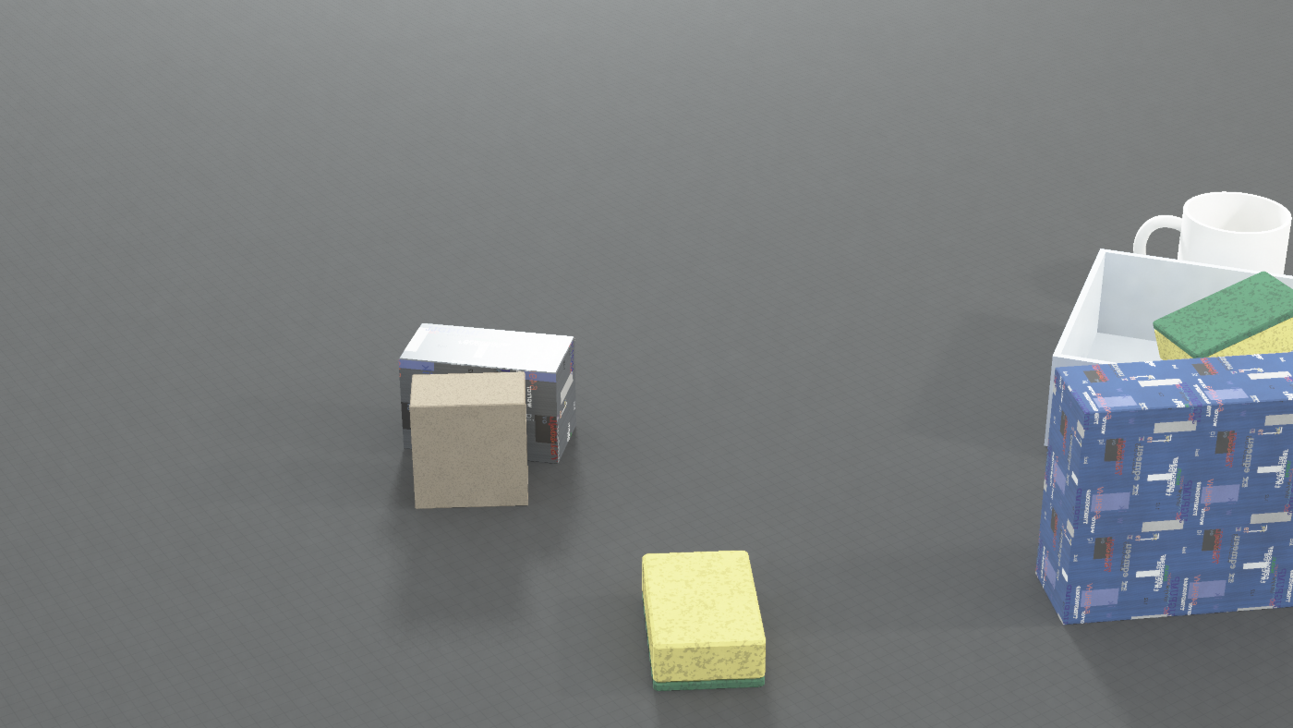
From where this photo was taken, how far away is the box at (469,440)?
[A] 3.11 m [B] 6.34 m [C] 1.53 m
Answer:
[C]
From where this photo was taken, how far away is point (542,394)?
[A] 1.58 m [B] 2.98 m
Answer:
[A]
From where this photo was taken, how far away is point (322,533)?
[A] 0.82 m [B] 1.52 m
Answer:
[B]
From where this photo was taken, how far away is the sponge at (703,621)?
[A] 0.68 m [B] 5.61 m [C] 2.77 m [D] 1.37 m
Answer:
[D]
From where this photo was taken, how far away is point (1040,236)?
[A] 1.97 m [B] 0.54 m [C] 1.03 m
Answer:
[A]
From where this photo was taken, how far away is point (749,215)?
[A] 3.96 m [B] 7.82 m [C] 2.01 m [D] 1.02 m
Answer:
[C]
